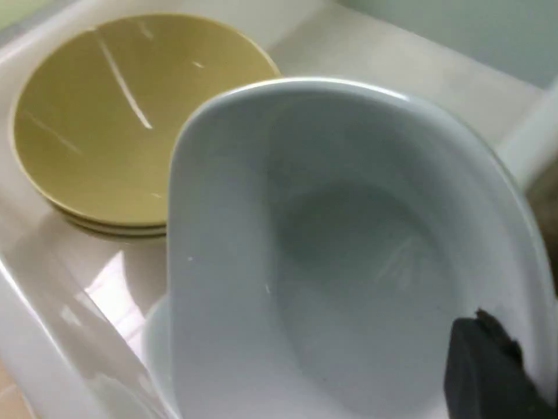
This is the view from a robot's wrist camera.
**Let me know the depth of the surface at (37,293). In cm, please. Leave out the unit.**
36.4

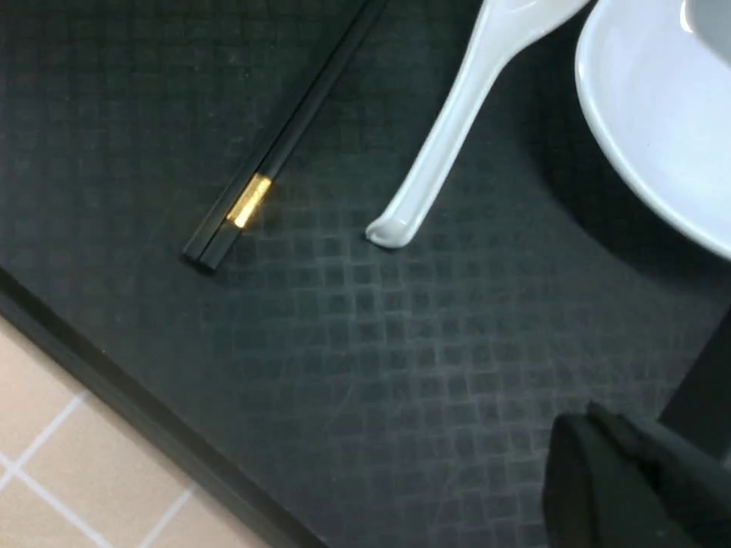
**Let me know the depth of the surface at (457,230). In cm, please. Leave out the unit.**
26.6

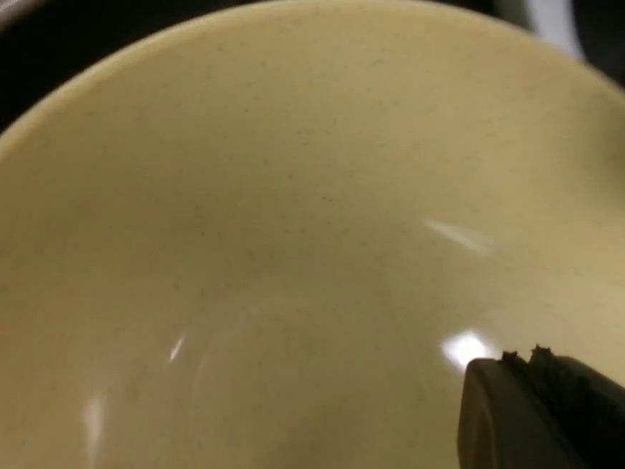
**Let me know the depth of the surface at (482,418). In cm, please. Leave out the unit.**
11.2

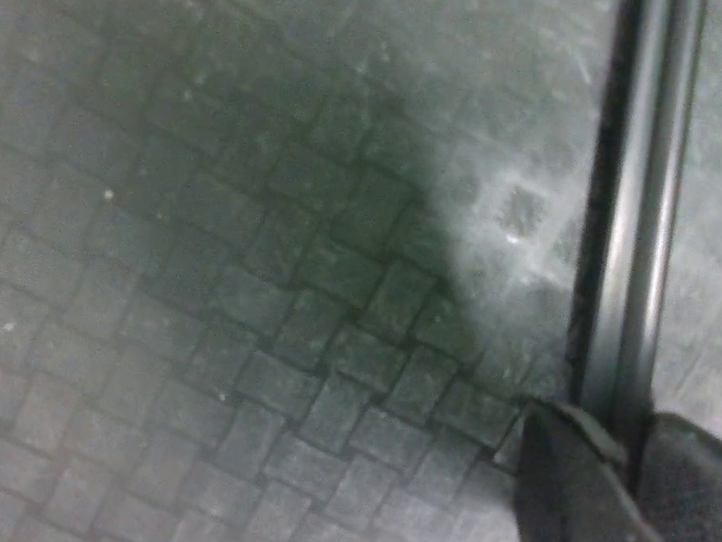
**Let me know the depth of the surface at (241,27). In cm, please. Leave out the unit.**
10.5

